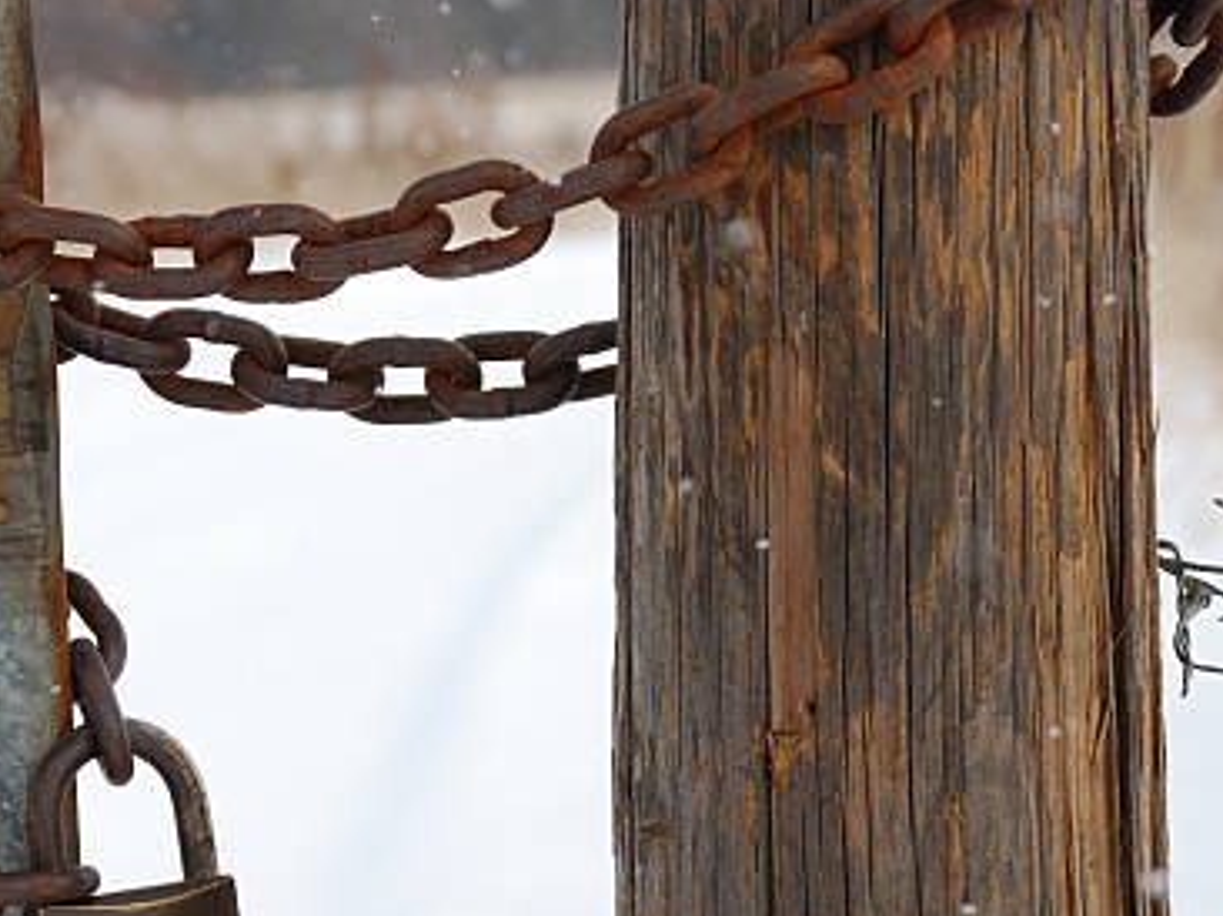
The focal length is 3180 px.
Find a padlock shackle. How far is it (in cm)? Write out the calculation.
Location: (145, 750)
Edges: (31, 790), (205, 804)
Size in the image = sqrt((205 - 31)**2 + (804 - 790)**2) = 175 px
Actual size ~ 4.1 cm
Depth = focal length * actual size / size in the image = 3180 * 4.1 / 175 = 74.5 cm
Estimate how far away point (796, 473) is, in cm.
69.0
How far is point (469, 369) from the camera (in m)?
0.75
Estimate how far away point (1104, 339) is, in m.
0.69
